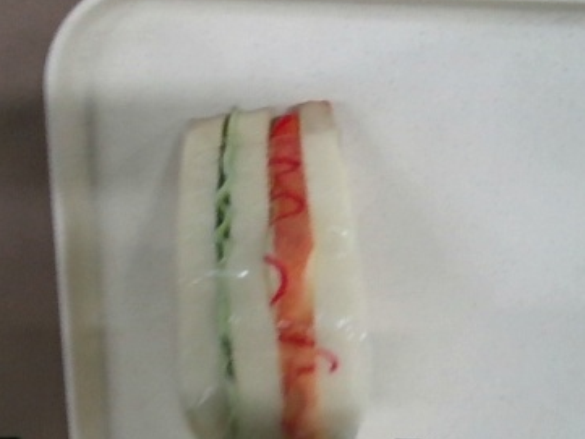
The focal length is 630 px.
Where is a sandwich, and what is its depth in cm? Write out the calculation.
Location: (273, 350)
Endpoints: (179, 367), (368, 363)
Apparent size = √((368 − 179)² + (367 − 363)²) = 189 px
True size ≈ 4.8 cm
Distance = focal length × true size / apparent size = 630 × 4.8 / 189 = 16.0 cm
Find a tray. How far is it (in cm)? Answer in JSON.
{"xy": [546, 174], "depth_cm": 21.6}
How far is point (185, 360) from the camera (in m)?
0.157
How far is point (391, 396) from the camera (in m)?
0.241
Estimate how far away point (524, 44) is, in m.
0.203
